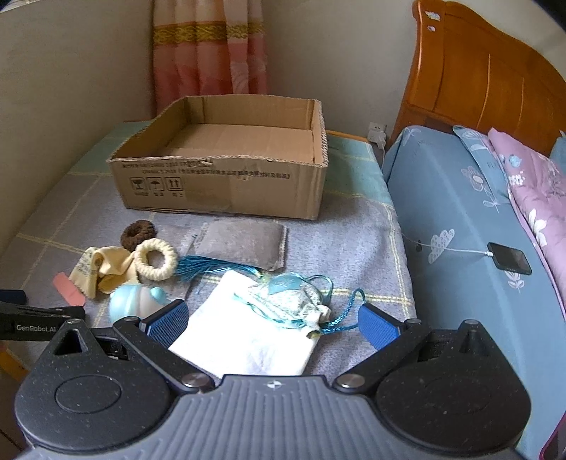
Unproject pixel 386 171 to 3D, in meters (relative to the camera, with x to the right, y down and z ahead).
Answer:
(0.488, -0.315, 1.058)

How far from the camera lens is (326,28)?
0.800m

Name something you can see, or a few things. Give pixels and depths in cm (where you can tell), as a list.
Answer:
- blue sheet [460,219]: 56.3 cm
- curtain [208,49]: 58.9 cm
- teal-corded sachet [294,297]: 20.8 cm
- wooden headboard [488,70]
- cable [466,251]
- grey pouch [244,240]: 26.6 cm

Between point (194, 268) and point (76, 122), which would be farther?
point (76, 122)

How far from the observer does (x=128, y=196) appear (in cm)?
29.4

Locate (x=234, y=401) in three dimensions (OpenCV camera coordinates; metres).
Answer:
(-0.009, 0.034, 0.049)

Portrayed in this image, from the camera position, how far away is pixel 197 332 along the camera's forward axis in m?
0.206

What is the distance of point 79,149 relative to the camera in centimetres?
41.4

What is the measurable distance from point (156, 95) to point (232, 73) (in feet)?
0.866

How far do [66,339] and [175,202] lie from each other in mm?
251

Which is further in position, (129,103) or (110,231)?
(129,103)

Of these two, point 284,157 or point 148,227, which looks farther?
point 284,157

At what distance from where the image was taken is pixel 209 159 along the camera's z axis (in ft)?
0.827

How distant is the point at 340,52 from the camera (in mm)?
876

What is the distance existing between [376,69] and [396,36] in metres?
0.191

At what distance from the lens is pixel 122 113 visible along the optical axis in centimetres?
54.4

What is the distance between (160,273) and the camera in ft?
0.745

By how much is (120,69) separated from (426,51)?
104.3cm
